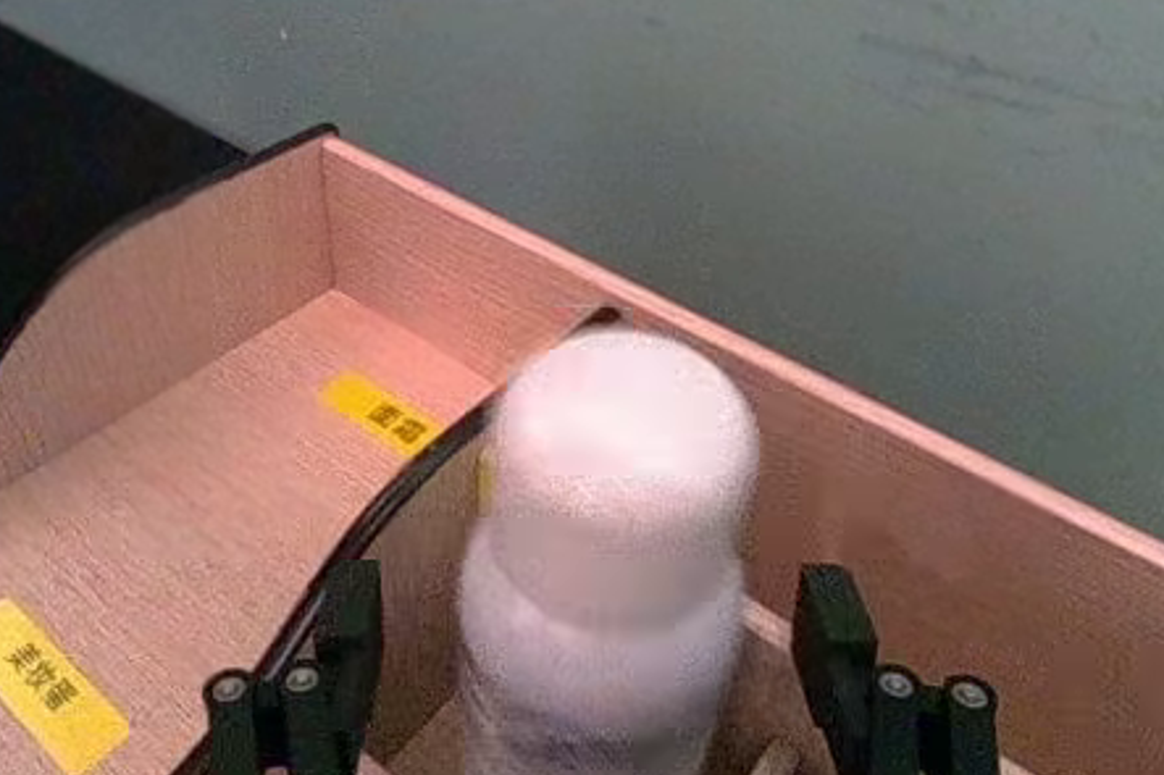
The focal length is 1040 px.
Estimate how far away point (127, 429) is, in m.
0.28
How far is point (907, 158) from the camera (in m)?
0.32
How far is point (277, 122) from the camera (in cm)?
53.6
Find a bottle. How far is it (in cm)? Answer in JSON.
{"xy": [597, 605], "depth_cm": 13.8}
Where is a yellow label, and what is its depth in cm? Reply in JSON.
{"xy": [3, 644], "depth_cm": 22.5}
